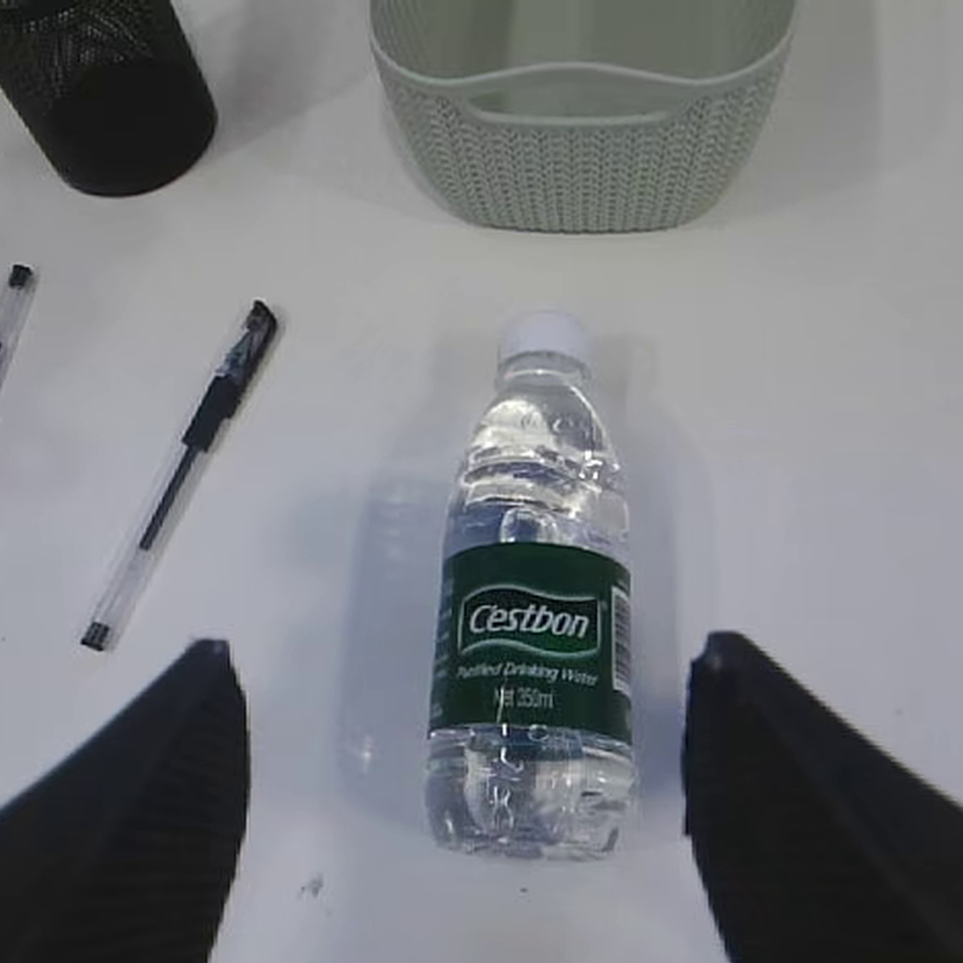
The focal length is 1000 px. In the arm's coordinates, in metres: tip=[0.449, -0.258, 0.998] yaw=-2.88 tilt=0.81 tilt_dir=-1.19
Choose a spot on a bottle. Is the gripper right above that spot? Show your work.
Bottle: pixel (530, 734)
Where the gripper would land: (524, 767)
Offset right in the image ~ 0.002 m
Offset up in the image ~ 0.008 m
Image right, in the arm's axes = (cos(yaw), sin(yaw)) = (cos(-2.88), sin(-2.88)) = (-0.966, -0.259)
Image up, in the arm's axes = (-sin(yaw), cos(yaw)) = (0.259, -0.966)
Move = offset right * image right + offset up * image up = 0.002 * (-0.966, -0.259) + 0.008 * (0.259, -0.966) = (0.000, -0.008) m
New position = tip + move = (0.449, -0.258) + (0.000, -0.008) = (0.449, -0.266) m
Distance to move = sqrt(0.000**2 + (-0.008)**2) = 0.008 m
Lined up (within 0.02 m)? 0.008 < 0.02, so yes
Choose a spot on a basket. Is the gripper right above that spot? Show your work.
Basket: pixel (553, 113)
Where the gripper would land: (524, 767)
Offset right in the image ~ 0.017 m
Offset up in the image ~ 0.212 m
Image right, in the arm's axes = (cos(yaw), sin(yaw)) = (cos(-2.88), sin(-2.88)) = (-0.966, -0.259)
Image up, in the arm's axes = (-sin(yaw), cos(yaw)) = (0.259, -0.966)
Move = offset right * image right + offset up * image up = 0.017 * (-0.966, -0.259) + 0.212 * (0.259, -0.966) = (0.038, -0.209) m
New position = tip + move = (0.449, -0.258) + (0.038, -0.209) = (0.487, -0.467) m
Distance to move = sqrt(0.038**2 + (-0.209)**2) = 0.212 m
Lined up (within 0.02 m)? 0.212 >= 0.02, so no
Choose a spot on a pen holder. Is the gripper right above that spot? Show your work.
Pen holder: pixel (101, 81)
Where the gripper would land: (524, 767)
Offset right in the image ~ -0.162 m
Offset up in the image ~ 0.269 m
Image right, in the arm's axes = (cos(yaw), sin(yaw)) = (cos(-2.88), sin(-2.88)) = (-0.966, -0.259)
Image up, in the arm's axes = (-sin(yaw), cos(yaw)) = (0.259, -0.966)
Move = offset right * image right + offset up * image up = -0.162 * (-0.966, -0.259) + 0.269 * (0.259, -0.966) = (0.226, -0.218) m
New position = tip + move = (0.449, -0.258) + (0.226, -0.218) = (0.675, -0.476) m
Distance to move = sqrt(0.226**2 + (-0.218)**2) = 0.314 m
Lined up (within 0.02 m)? 0.314 >= 0.02, so no
